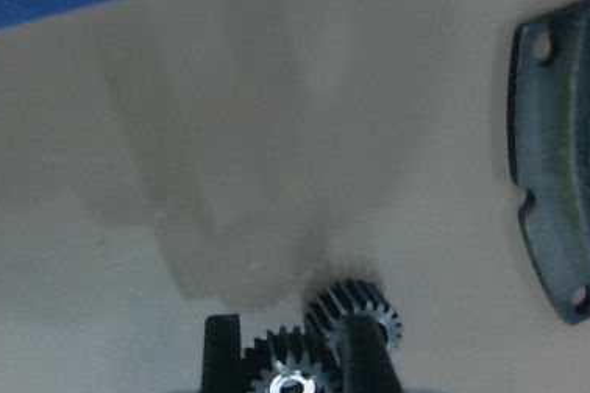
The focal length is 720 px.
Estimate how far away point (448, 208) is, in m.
0.18
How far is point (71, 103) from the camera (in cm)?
14.8
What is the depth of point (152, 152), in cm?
15.6
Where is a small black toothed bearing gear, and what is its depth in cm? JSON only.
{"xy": [289, 367], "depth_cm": 13.9}
